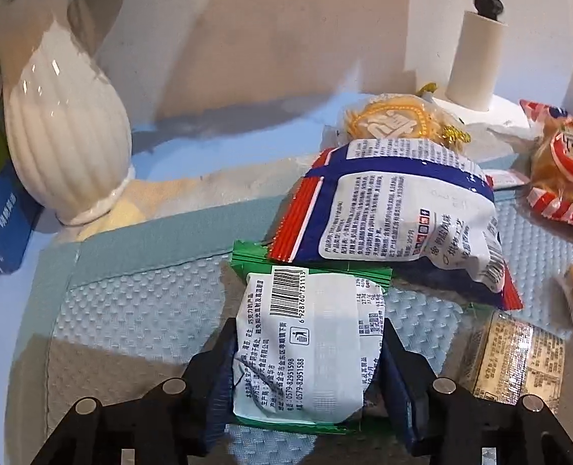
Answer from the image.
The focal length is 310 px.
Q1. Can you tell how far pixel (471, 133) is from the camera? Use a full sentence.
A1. Pixel (471, 133) has a depth from the camera of 0.213 metres.

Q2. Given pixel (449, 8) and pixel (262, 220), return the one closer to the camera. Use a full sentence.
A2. Between pixel (449, 8) and pixel (262, 220), the one closer to the camera is pixel (262, 220).

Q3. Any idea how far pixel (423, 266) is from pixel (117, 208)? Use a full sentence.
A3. The vector from pixel (423, 266) to pixel (117, 208) has a length of 0.187 metres.

